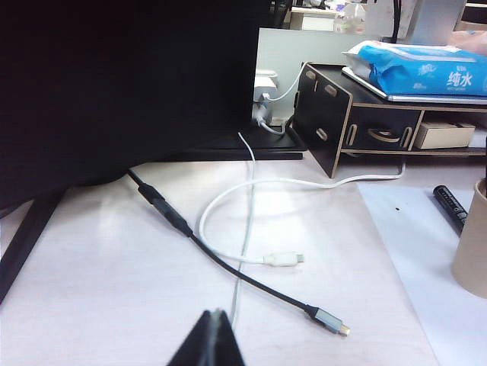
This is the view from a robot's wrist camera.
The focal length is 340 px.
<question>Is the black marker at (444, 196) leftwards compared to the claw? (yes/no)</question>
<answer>no</answer>
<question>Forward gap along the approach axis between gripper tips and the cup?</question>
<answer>18 centimeters in the pointing direction.</answer>
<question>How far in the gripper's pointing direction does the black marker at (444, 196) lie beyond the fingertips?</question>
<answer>Approx. 32 centimeters.</answer>
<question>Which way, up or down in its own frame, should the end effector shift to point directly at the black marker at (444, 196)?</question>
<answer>You'd move down.</answer>
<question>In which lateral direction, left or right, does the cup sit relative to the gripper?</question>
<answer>Right for the cup.</answer>
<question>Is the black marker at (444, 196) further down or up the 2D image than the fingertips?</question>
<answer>In the 2D image, the black marker at (444, 196) appears further up.</answer>
